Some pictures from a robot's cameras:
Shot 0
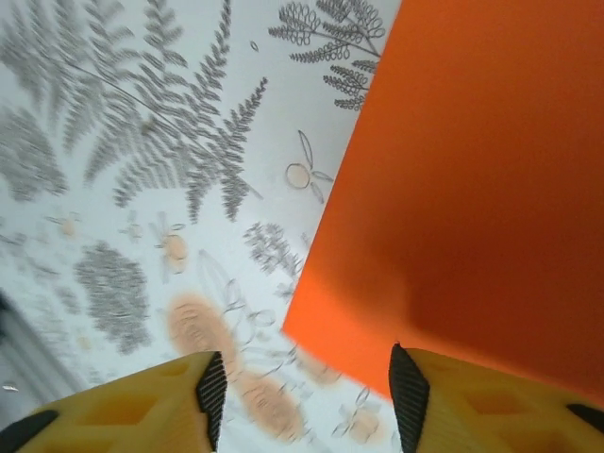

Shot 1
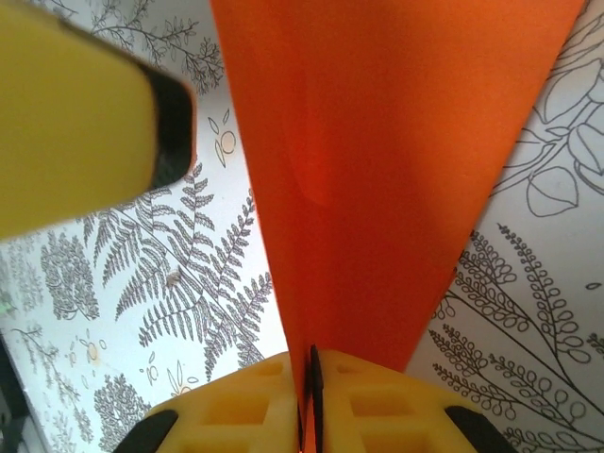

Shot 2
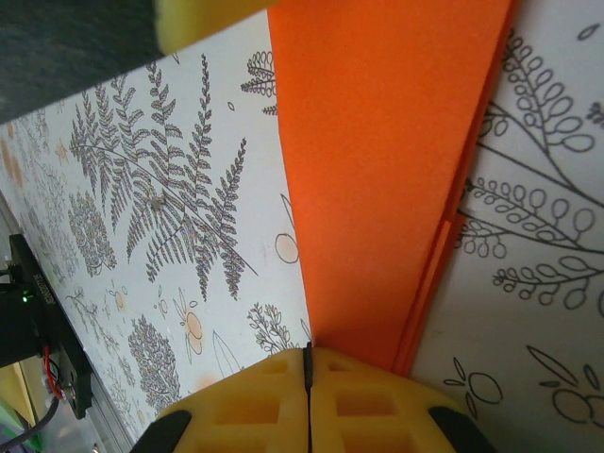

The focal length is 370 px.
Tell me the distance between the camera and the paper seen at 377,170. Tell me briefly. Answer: About 0.069 m.
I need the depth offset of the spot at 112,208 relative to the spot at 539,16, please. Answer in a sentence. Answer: The spot at 112,208 sits 0.127 m further back.
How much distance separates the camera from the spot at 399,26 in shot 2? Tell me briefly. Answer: 0.060 m, roughly.
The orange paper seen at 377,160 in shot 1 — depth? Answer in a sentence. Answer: It's 0.085 m away.
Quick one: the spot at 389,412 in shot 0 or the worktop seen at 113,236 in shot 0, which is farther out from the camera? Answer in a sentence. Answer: The worktop seen at 113,236 in shot 0 is farther.
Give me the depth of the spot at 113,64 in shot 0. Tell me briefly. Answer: Close to 0.141 m.
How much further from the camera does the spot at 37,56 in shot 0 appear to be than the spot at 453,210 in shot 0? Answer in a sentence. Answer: My estimate is 0.070 m.
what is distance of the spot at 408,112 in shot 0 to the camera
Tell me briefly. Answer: About 0.093 m from the camera.
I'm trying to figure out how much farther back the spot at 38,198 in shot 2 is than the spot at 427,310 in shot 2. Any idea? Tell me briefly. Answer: About 0.221 m further away.
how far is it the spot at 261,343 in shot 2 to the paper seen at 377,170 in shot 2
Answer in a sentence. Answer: That's roughly 0.068 m.
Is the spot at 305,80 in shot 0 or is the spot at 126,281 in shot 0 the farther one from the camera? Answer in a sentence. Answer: The farther one is the spot at 126,281 in shot 0.
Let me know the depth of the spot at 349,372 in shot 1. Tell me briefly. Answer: Maybe 0.076 m.
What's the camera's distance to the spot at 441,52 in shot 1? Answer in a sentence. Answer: I'd say 0.076 m.
